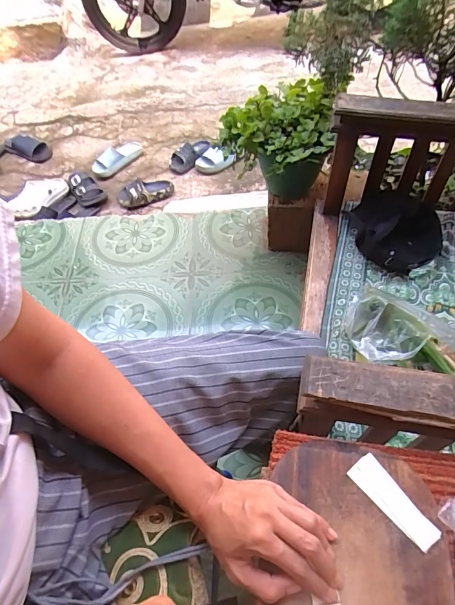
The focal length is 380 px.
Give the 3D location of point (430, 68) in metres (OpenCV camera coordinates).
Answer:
(0.467, -0.535, 0.903)

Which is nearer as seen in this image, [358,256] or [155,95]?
[358,256]

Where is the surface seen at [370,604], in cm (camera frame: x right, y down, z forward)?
(13.2, 27.8, 32.8)

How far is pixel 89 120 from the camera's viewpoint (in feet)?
7.00

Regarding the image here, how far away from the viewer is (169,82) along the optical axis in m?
2.40

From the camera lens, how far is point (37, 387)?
358 mm

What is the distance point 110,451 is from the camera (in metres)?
0.38

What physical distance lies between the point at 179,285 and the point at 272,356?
78.2 centimetres

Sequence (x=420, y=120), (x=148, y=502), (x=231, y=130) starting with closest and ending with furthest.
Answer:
(x=148, y=502) → (x=420, y=120) → (x=231, y=130)

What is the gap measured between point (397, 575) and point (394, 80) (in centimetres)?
108.6

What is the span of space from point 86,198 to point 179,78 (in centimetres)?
118.0

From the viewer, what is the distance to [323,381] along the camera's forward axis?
44.0 cm

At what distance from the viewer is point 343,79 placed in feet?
2.97

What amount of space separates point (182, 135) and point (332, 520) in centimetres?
197.3

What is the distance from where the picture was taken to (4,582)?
0.28 metres

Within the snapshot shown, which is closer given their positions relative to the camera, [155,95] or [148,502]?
[148,502]

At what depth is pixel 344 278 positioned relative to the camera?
0.84 meters

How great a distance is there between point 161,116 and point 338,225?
4.998ft

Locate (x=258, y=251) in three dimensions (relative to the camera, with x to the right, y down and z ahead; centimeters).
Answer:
(10.8, -17.0, 131.7)

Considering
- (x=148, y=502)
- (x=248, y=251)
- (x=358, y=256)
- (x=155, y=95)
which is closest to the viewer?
(x=148, y=502)

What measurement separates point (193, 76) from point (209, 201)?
3.769 ft

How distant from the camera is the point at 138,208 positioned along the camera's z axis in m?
1.59

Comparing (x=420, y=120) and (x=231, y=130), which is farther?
(x=231, y=130)
